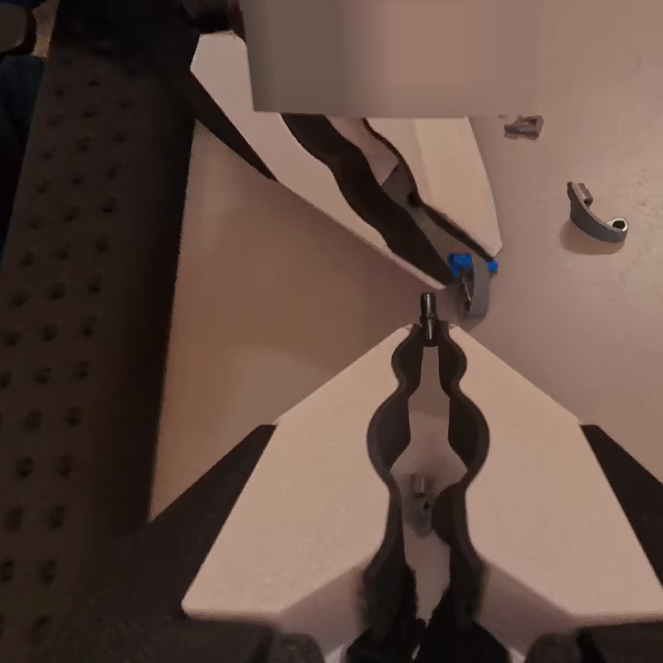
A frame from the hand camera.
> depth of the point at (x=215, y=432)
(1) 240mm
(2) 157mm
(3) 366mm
1
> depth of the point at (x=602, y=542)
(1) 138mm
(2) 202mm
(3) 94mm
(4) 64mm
4
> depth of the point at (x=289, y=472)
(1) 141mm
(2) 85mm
2
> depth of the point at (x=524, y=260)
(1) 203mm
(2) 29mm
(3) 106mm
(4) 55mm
1
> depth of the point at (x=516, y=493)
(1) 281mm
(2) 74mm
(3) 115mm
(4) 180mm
2
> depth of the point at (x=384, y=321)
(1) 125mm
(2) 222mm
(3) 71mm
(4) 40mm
2
